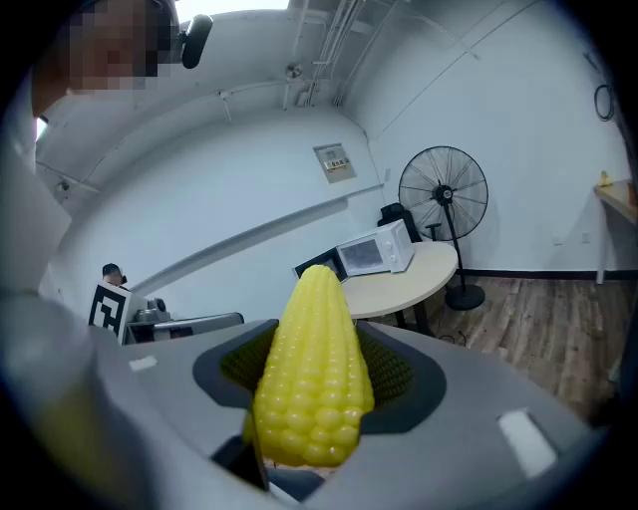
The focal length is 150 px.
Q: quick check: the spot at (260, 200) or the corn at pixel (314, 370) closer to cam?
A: The corn at pixel (314, 370).
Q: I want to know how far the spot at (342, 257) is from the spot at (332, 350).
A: About 100 cm, straight-line.
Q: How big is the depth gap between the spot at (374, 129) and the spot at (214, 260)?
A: Just about 23 cm.
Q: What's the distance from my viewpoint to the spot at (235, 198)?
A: That's 149 cm.
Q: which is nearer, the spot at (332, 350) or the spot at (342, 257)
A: The spot at (332, 350) is in front.
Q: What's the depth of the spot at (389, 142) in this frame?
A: Approximately 167 cm.
